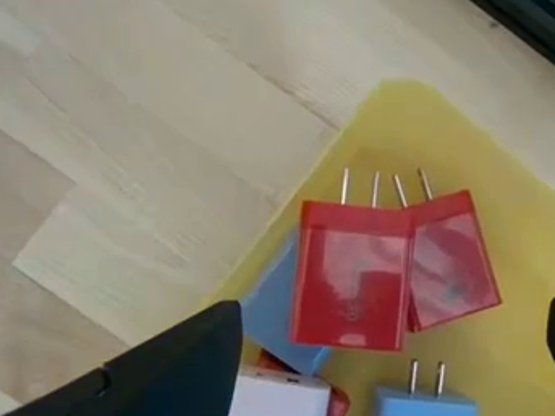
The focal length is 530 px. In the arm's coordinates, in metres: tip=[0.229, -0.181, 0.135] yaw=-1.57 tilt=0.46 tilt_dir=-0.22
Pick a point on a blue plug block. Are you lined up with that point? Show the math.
Blue plug block: at (266, 303)
Spot straight below the gripper: (352, 303)
Gap right in the picture ≈ -0.034 m
Gap up in the picture ≈ -0.002 m
Picture right, in the arm's axes = (cos(yaw), sin(yaw)) = (cos(-1.57), sin(-1.57)) = (0.001, -1.000)
Picture up, in the arm's axes = (-sin(yaw), cos(yaw)) = (1.000, 0.001)
Move = gap right * picture right + gap up * picture up = -0.034 * (0.001, -1.000) + (-0.002) * (1.000, 0.001) = (-0.002, 0.034) m
New position = tip + move = (0.229, -0.181) + (-0.002, 0.034) = (0.227, -0.147) m
Distance to move = sqrt((-0.002)^2 + 0.034^2) = 0.034 m
Lined up (within 0.02 m)? 0.034 >= 0.02, so no
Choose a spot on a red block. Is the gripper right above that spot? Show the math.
Red block: at (356, 237)
Spot straight below the gripper: (352, 303)
Gap right in the picture ≈ 0.001 m
Gap up in the picture ≈ 0.025 m
Picture right, in the arm's axes = (cos(yaw), sin(yaw)) = (cos(-1.57), sin(-1.57)) = (0.001, -1.000)
Picture up, in the arm's axes = (-sin(yaw), cos(yaw)) = (1.000, 0.001)
Move = gap right * picture right + gap up * picture up = 0.001 * (0.001, -1.000) + 0.025 * (1.000, 0.001) = (0.025, -0.001) m
New position = tip + move = (0.229, -0.181) + (0.025, -0.001) = (0.254, -0.182) m
Distance to move = sqrt(0.025^2 + (-0.001)^2) = 0.025 m
Lined up (within 0.02 m)? 0.025 >= 0.02, so no
